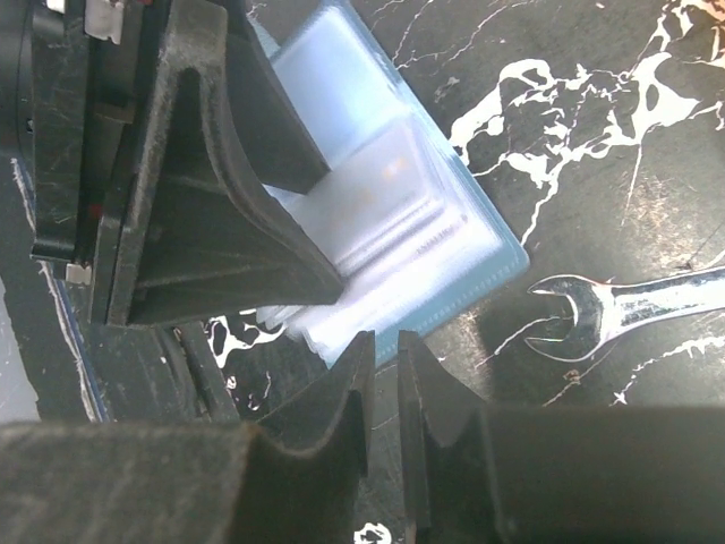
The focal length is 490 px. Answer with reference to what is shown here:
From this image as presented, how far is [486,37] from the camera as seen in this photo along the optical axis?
208 millimetres

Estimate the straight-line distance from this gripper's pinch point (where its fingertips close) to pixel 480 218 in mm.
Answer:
72

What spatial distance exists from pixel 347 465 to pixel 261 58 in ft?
0.50

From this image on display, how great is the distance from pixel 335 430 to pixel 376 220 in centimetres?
12.7

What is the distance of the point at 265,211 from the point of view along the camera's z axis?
0.14 m

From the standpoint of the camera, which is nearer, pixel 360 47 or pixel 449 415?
pixel 449 415

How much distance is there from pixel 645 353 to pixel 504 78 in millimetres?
124

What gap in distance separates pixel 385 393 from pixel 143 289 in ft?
0.38

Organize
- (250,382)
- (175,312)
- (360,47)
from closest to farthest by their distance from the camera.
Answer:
1. (175,312)
2. (360,47)
3. (250,382)

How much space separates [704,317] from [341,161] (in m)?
0.16

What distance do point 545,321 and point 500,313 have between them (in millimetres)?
19

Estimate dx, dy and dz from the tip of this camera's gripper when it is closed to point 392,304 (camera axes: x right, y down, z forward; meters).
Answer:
(0.011, -0.006, 0.051)

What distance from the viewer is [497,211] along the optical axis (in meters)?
0.20

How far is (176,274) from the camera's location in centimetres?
14.9

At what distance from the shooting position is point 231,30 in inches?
6.72

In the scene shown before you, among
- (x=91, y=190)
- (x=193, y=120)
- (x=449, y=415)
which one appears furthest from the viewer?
(x=91, y=190)

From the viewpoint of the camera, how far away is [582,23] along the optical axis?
0.624ft

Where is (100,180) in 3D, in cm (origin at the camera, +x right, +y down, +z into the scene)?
(-6.9, -2.4, 13.4)

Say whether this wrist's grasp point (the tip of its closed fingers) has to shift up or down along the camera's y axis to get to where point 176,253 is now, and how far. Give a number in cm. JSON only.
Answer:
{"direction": "up", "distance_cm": 2.5}

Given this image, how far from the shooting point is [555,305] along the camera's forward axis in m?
0.19

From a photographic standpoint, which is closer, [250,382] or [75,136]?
[75,136]

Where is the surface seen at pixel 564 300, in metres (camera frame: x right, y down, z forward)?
(0.081, 0.011, 0.190)

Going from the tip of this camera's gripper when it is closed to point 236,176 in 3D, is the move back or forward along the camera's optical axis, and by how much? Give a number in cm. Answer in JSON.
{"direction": "back", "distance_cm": 2.7}

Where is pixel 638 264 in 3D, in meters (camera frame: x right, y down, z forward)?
(0.104, -0.003, 0.179)

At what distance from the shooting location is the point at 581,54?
19.0cm

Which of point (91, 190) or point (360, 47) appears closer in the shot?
point (91, 190)

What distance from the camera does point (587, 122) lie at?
189mm
